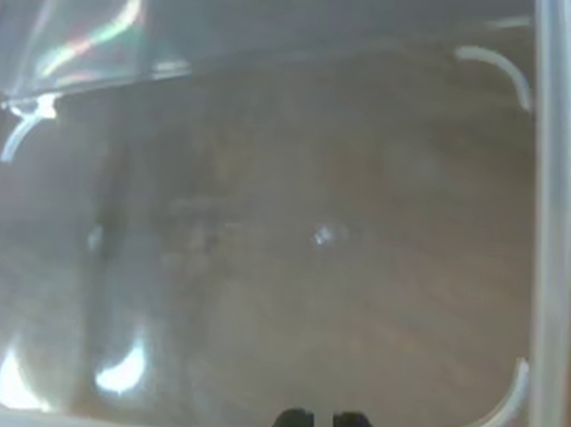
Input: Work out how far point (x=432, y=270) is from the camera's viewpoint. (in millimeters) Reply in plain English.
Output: The depth of point (x=432, y=270) is 245 millimeters.
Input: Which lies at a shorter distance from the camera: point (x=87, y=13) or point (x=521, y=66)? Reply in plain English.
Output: Of point (x=87, y=13) and point (x=521, y=66), the shallower in depth is point (x=521, y=66).
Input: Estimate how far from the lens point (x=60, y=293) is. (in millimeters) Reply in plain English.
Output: The distance from the camera to point (x=60, y=293) is 327 millimeters.
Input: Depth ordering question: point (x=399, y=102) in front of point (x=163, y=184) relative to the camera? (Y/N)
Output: Y
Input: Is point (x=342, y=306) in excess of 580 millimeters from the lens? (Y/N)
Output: N
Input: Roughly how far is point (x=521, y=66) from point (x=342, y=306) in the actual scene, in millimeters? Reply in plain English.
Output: The estimated distance from point (x=342, y=306) to point (x=521, y=66) is 112 millimeters.
